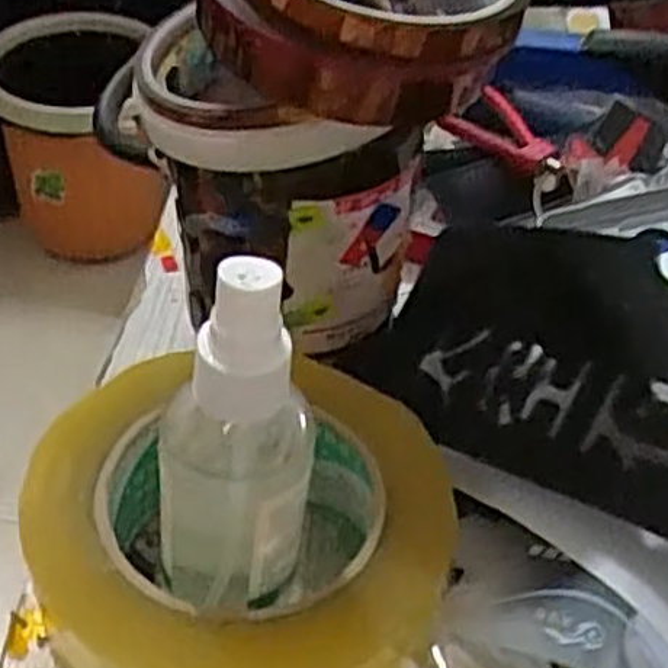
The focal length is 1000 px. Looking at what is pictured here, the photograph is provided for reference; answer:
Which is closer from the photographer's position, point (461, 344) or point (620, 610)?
point (620, 610)

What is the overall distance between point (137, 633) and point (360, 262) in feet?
0.46

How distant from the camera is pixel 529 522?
0.952 feet

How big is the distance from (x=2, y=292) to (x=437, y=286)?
1266mm

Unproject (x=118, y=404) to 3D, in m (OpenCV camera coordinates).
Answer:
(-0.067, 0.022, 0.309)

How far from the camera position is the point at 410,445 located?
31.0 cm

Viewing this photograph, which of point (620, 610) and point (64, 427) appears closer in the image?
point (620, 610)

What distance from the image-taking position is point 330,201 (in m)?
0.31

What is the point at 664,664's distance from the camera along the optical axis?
255 millimetres

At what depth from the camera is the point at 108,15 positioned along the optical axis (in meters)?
1.48

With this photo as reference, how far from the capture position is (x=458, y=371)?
0.34 metres

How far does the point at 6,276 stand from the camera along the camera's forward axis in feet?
5.00

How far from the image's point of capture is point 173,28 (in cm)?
33.6

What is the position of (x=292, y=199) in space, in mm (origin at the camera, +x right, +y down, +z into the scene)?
(-13, -41, 309)

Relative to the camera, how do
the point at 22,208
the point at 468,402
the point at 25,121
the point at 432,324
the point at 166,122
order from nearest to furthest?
the point at 166,122 < the point at 468,402 < the point at 432,324 < the point at 25,121 < the point at 22,208

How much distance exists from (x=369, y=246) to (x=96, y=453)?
111 millimetres

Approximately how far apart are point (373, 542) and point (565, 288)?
103 millimetres

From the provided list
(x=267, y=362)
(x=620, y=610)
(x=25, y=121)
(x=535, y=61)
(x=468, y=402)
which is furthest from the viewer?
(x=25, y=121)

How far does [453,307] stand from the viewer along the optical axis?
362 mm

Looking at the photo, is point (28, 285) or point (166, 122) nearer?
point (166, 122)

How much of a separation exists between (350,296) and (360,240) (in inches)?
1.01

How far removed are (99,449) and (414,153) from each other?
5.40 inches

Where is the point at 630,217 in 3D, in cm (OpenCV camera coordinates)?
(10.5, -4.1, 35.6)
